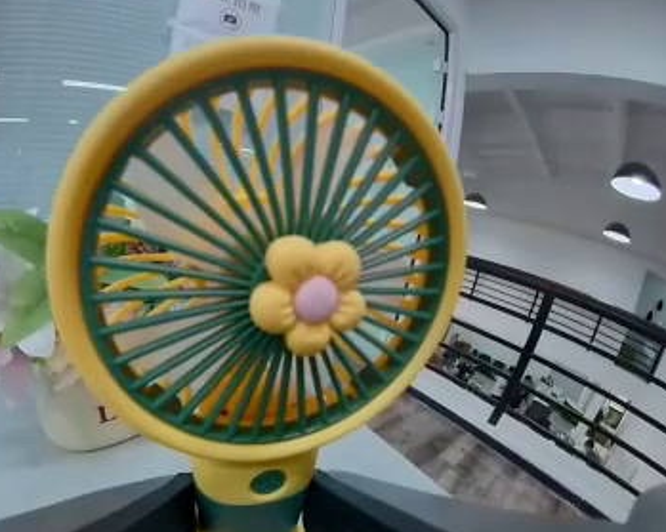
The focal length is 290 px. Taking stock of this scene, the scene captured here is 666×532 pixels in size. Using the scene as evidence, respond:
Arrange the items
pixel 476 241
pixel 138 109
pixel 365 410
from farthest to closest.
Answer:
pixel 476 241, pixel 365 410, pixel 138 109

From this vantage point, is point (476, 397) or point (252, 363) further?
point (476, 397)

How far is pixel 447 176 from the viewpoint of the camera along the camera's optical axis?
0.066 m

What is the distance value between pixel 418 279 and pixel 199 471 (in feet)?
0.251

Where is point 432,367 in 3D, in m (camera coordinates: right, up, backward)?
(0.810, -0.759, -2.218)

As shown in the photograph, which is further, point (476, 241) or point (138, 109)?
point (476, 241)

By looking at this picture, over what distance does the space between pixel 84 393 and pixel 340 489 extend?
0.182m

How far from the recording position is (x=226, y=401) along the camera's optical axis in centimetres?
5.4

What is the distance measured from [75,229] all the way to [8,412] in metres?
0.276

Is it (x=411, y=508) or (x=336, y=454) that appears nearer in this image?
(x=411, y=508)

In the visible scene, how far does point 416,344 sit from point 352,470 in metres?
0.204

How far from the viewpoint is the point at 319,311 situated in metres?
0.058

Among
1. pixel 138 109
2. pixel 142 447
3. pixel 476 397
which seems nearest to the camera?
pixel 138 109

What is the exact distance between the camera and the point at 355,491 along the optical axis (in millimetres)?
67

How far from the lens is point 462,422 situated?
164.5cm

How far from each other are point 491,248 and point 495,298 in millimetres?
2231

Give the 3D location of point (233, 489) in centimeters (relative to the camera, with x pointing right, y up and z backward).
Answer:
(-2.3, -5.8, -5.7)

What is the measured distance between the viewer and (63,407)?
0.397 feet

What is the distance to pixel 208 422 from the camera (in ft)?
0.166

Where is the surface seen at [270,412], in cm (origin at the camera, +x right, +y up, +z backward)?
(-1.4, -3.4, -6.0)

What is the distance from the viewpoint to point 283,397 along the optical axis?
0.060 metres

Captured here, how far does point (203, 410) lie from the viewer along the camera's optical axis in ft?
0.172

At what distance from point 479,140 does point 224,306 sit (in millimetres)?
4760
